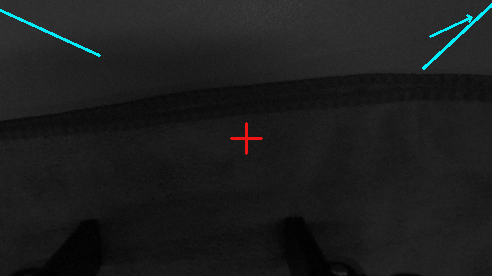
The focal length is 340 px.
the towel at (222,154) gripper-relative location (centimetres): 1.3 to the right, then 4.2 up, then 2.3 back
